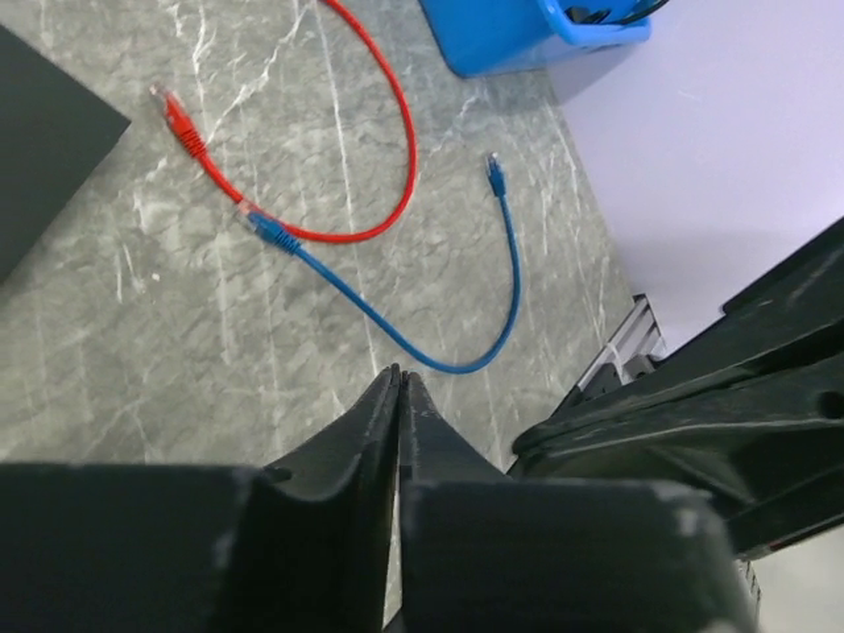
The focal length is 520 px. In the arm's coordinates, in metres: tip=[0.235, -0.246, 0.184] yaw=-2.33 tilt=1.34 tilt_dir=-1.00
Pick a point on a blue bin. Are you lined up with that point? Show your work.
Blue bin: at (484, 36)
Spot straight below the gripper: (175, 435)
Offset right in the image ≈ 0.184 m
Offset up in the image ≈ 0.371 m
Image right, in the arm's axes = (cos(yaw), sin(yaw)) = (cos(-2.33), sin(-2.33)) = (-0.688, -0.725)
Image up, in the arm's axes = (-sin(yaw), cos(yaw)) = (0.725, -0.688)
Move = offset right × image right + offset up × image up = 0.184 × (-0.688, -0.725) + 0.371 × (0.725, -0.688) = (0.142, -0.389) m
New position = tip + move = (0.235, -0.246) + (0.142, -0.389) = (0.377, -0.635) m
Length of the move = √(0.142² + (-0.389)²) = 0.414 m
Lined up (within 0.02 m)? 0.414 ≥ 0.02, so no
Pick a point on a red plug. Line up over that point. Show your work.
Red plug: at (182, 128)
Spot straight below the gripper: (175, 435)
Offset right in the image ≈ -0.032 m
Offset up in the image ≈ 0.164 m
Image right, in the arm's axes = (cos(yaw), sin(yaw)) = (cos(-2.33), sin(-2.33)) = (-0.688, -0.725)
Image up, in the arm's axes = (-sin(yaw), cos(yaw)) = (0.725, -0.688)
Move = offset right × image right + offset up × image up = -0.032 × (-0.688, -0.725) + 0.164 × (0.725, -0.688) = (0.141, -0.090) m
New position = tip + move = (0.235, -0.246) + (0.141, -0.090) = (0.376, -0.336) m
Length of the move = √(0.141² + (-0.090)²) = 0.167 m
Lined up before the move (within 0.02 m)? 0.167 ≥ 0.02, so no
